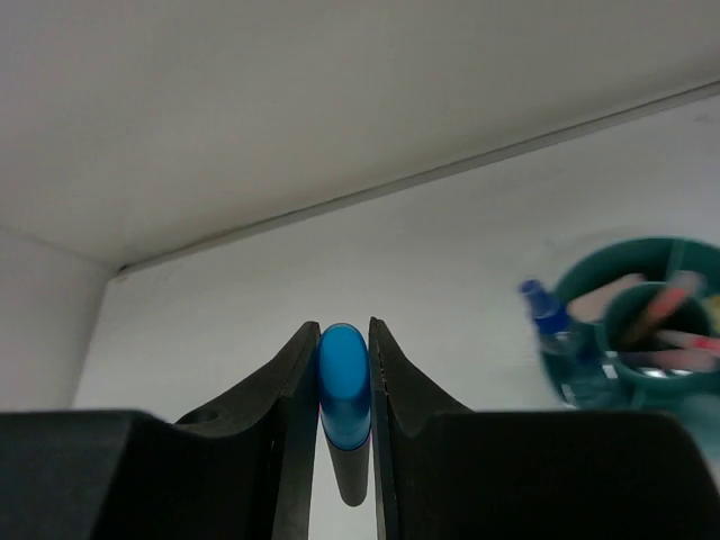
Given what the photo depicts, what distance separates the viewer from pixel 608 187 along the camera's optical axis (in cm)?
43.1

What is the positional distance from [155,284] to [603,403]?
72.5 cm

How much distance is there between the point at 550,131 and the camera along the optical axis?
19.52 inches

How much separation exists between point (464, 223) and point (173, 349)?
0.49 meters

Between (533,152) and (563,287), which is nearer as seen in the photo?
(563,287)

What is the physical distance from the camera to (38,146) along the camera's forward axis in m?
0.56

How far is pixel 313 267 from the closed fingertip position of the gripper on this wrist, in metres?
0.46

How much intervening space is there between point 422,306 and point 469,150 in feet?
0.65

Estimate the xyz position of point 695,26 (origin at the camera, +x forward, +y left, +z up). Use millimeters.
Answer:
(375, -284, 210)

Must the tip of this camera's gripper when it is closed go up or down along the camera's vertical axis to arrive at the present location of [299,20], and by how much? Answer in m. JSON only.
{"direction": "up", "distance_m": 0.239}

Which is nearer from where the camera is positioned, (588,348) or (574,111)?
(588,348)

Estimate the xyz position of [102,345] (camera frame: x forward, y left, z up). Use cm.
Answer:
(81.4, 47.9, -13.4)

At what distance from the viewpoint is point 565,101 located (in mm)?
457

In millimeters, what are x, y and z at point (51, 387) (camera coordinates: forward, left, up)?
(799, 566, -208)

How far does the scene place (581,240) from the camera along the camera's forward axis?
427 mm

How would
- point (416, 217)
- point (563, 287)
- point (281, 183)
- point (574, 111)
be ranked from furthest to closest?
point (281, 183), point (416, 217), point (574, 111), point (563, 287)

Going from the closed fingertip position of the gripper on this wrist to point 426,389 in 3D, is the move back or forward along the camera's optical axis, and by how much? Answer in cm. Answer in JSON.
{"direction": "back", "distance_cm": 6.2}

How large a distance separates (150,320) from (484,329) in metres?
0.58

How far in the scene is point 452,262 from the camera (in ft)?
1.62

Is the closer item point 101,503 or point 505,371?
point 101,503

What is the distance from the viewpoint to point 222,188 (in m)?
0.63

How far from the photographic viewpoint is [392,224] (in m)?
0.56

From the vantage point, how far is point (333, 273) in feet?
1.90

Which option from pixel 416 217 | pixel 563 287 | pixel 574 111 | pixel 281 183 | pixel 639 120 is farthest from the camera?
pixel 281 183

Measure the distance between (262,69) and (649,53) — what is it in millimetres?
361

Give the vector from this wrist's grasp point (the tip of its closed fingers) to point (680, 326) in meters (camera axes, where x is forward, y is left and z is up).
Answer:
(0.129, -0.207, -0.015)

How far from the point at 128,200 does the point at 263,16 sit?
1.350 feet
